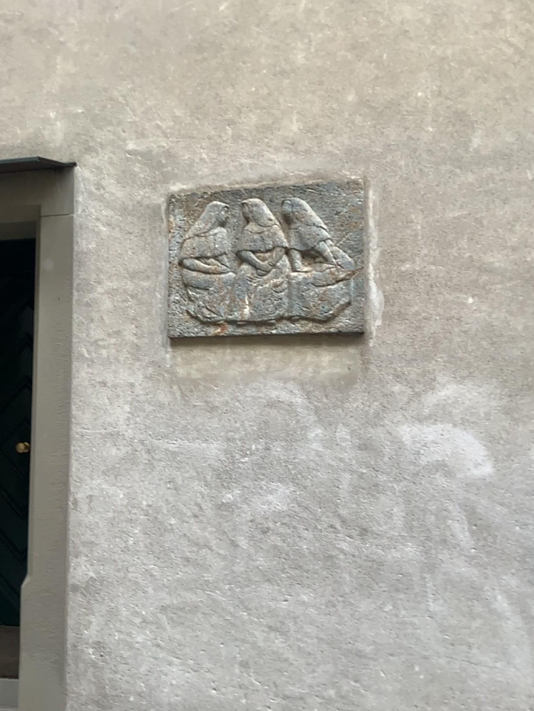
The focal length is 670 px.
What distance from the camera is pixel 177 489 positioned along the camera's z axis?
258cm

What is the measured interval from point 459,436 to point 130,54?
2050 millimetres

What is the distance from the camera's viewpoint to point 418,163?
2.51 meters

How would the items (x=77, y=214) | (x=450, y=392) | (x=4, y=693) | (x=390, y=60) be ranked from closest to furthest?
(x=450, y=392) → (x=390, y=60) → (x=77, y=214) → (x=4, y=693)

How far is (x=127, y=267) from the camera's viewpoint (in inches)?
107

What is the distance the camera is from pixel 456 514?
236 cm

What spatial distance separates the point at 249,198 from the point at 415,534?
1.41m

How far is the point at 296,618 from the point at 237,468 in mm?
591

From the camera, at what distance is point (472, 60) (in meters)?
2.50

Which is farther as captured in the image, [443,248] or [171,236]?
[171,236]

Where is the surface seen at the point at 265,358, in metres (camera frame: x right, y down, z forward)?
(-0.01, 0.01, 2.56)

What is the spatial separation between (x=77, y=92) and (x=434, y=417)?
2002 millimetres

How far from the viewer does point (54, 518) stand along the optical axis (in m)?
2.65

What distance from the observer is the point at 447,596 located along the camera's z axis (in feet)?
7.68

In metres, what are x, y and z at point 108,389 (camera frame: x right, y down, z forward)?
(-0.64, 0.14, 2.68)

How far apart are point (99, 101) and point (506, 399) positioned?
2035mm

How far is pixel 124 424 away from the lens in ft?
8.70

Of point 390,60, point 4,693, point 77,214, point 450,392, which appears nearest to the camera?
point 450,392

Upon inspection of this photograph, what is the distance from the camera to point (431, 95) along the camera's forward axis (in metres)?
2.53

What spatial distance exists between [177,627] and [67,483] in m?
0.71

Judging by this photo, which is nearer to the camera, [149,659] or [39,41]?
[149,659]

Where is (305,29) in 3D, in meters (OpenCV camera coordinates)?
(0.16, -1.30, 2.65)
